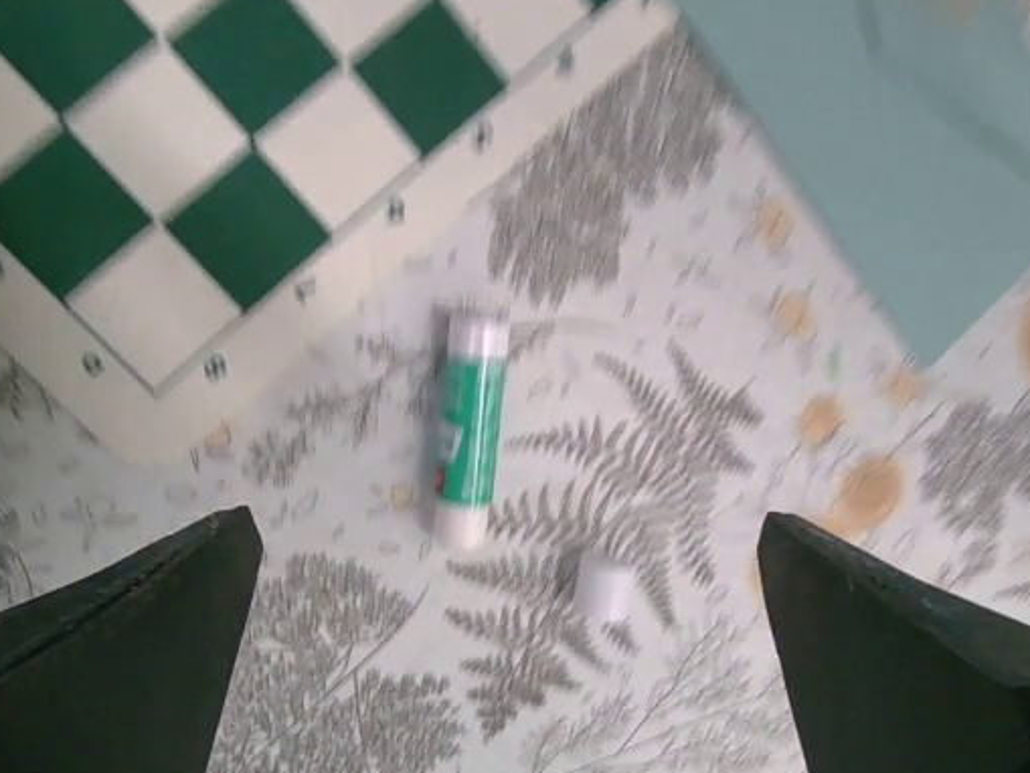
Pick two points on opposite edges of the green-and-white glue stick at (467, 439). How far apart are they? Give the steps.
Real size ≈ 7.5 cm
Opposite edges: (456, 546), (480, 317)
Apparent size = √((480 - 456)² + (546 - 317)²) = 230 px
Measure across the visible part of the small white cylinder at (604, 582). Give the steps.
Real size ≈ 2.3 cm
Opposite edges: (599, 623), (608, 556)
Apparent size = √((608 - 599)² + (623 - 556)²) = 68 px
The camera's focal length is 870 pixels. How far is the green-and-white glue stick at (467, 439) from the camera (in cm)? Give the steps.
Depth = focal length × real size / apparent size = 870 × 7.5 / 230 = 28.4 cm
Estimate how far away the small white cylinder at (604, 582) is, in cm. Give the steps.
Depth = focal length × real size / apparent size = 870 × 2.3 / 68 = 29.4 cm
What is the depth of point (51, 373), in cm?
25.9
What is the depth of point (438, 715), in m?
0.313
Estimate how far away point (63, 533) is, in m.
0.268
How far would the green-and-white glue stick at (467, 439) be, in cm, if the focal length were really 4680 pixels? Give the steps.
Depth = focal length × real size / apparent size = 4680 × 7.5 / 230 = 152.6 cm
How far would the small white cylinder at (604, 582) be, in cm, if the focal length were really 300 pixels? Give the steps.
Depth = focal length × real size / apparent size = 300 × 2.3 / 68 = 10.1 cm
